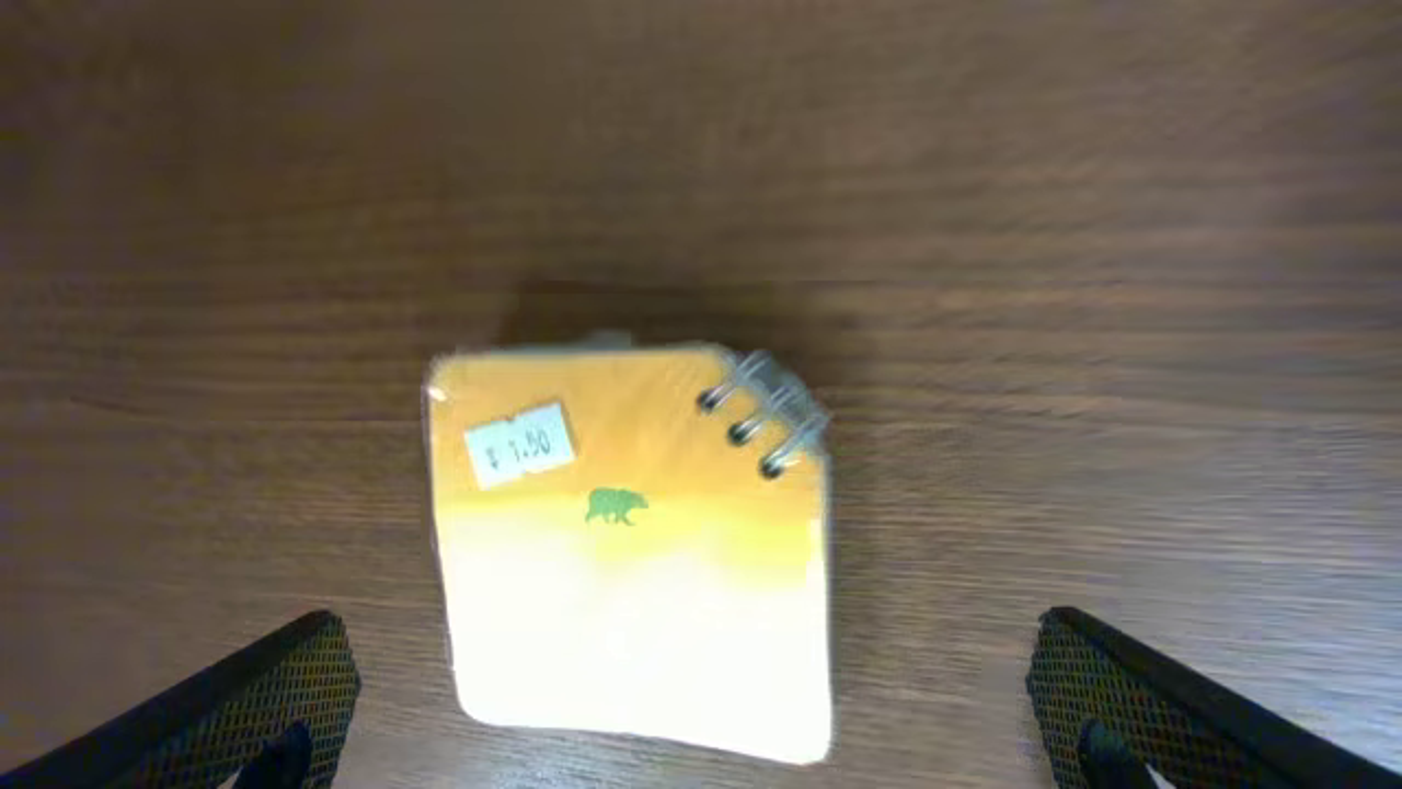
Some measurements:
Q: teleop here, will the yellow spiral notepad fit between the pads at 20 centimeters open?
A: Yes.
